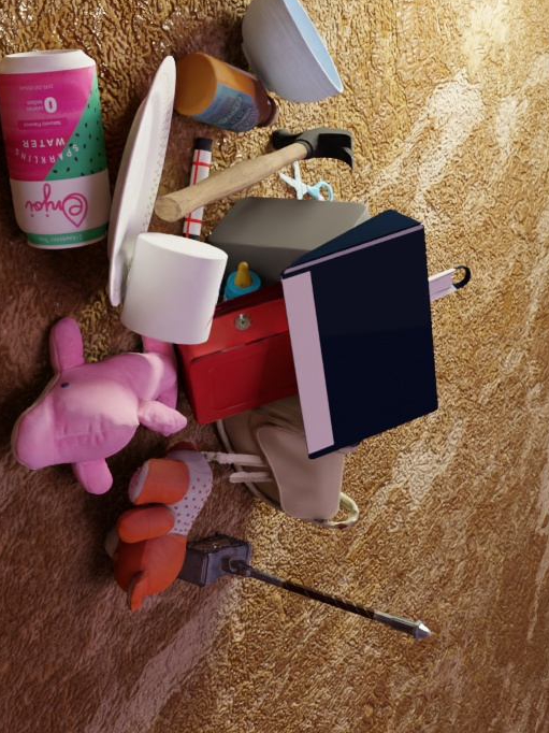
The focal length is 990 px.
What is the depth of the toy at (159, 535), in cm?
108.3
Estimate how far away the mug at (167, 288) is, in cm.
100.7
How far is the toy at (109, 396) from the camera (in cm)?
99.0
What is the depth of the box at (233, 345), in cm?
112.1
